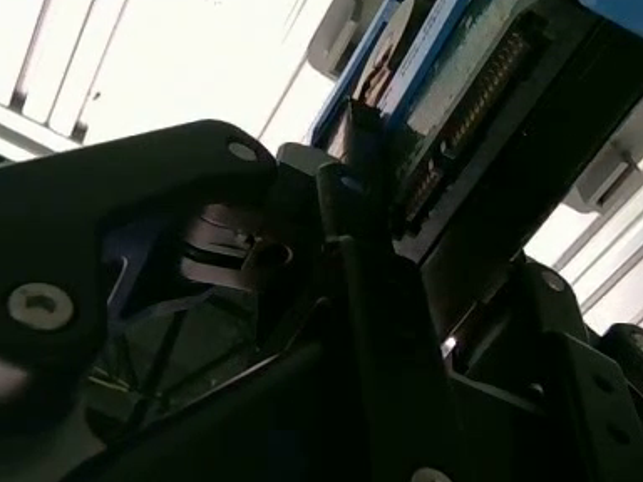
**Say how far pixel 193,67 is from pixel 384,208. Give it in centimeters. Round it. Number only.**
31

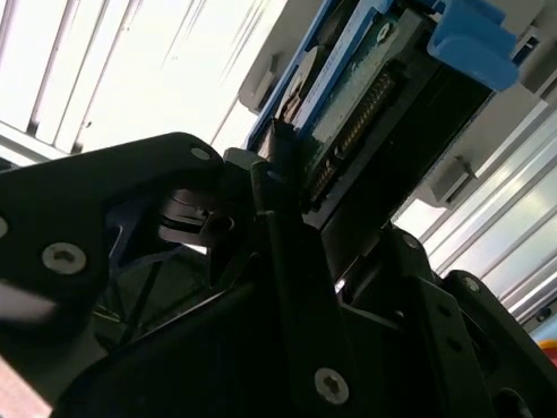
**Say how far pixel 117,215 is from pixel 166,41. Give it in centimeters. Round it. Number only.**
29

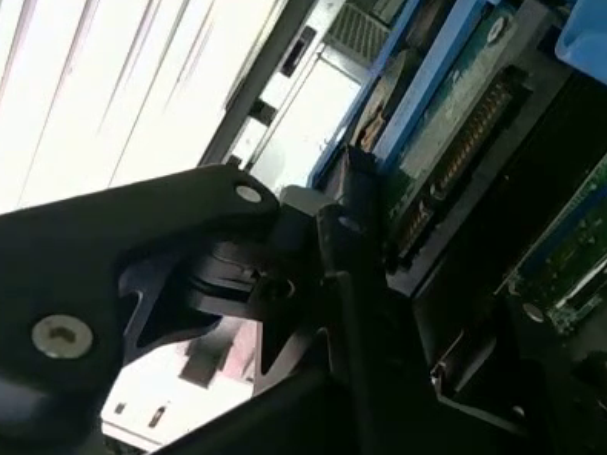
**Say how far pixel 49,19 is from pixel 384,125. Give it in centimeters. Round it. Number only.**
40

